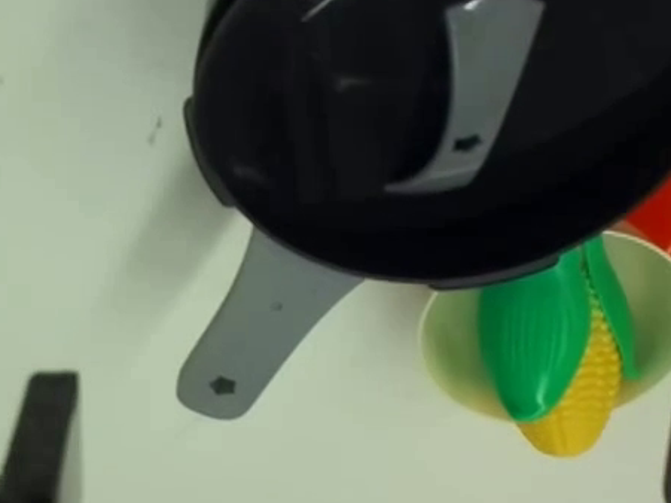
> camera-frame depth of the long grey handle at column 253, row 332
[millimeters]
304 mm
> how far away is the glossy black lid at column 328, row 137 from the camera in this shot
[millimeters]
247 mm
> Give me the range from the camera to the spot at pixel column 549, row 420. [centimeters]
35.4 cm
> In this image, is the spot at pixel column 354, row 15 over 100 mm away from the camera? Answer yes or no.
yes
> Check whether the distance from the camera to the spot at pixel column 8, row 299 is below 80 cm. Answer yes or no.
yes
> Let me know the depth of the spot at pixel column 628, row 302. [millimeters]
347 mm
